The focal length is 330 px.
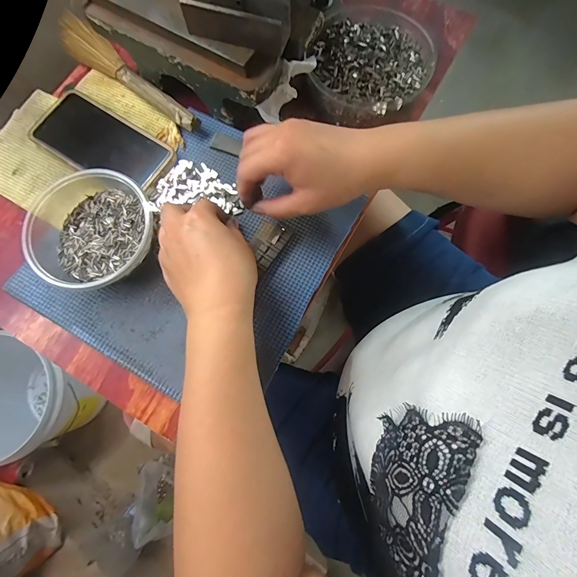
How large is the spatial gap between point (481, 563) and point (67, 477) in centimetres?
106.5

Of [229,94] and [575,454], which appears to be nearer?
[575,454]

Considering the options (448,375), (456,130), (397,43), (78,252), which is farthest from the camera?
(397,43)

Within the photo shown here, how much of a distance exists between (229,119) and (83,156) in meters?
0.165

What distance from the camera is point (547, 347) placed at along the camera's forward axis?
17.6cm

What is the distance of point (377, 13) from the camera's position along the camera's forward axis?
1.231ft

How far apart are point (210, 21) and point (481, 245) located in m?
0.591

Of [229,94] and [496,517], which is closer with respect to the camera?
[496,517]

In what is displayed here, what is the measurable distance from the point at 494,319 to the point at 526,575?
0.123 meters

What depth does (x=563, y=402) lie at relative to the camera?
161 millimetres

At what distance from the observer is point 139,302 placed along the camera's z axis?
32.5cm

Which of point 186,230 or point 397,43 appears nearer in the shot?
point 186,230

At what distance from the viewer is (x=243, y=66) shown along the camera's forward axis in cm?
29.6

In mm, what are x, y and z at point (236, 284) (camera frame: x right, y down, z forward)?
(-40, -3, 248)

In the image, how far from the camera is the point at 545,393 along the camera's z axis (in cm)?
16.7

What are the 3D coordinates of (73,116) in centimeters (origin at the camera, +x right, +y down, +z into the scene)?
(-24.1, -19.3, 36.7)

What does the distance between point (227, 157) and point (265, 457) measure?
29.8 cm

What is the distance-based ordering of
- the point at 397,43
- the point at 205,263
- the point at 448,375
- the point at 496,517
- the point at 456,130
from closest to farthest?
the point at 496,517, the point at 448,375, the point at 205,263, the point at 456,130, the point at 397,43

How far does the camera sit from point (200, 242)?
0.249 metres

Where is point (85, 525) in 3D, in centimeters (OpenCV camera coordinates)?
(-49.2, 57.6, 79.3)

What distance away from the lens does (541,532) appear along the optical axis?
5.29 inches

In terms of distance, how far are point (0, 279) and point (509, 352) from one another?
0.467 metres

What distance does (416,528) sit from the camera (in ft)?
0.539
